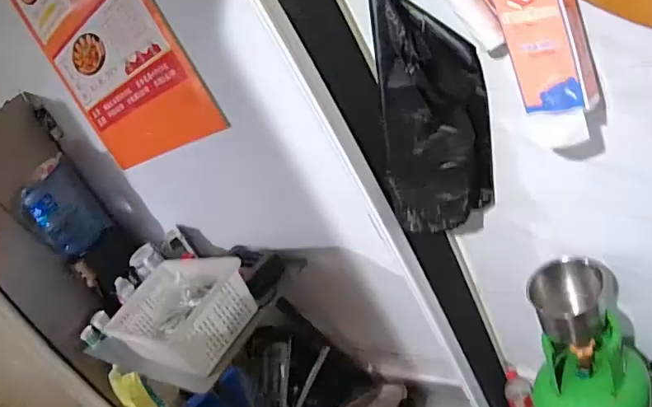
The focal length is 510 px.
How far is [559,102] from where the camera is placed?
78.9 centimetres

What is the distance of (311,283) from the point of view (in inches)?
69.38

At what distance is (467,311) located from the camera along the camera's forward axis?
1372mm

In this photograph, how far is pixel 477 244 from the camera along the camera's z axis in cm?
129.2

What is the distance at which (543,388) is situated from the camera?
3.659 feet

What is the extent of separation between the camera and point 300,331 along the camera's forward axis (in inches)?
78.12

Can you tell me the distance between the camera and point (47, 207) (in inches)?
81.42

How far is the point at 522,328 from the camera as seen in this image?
1.414 metres
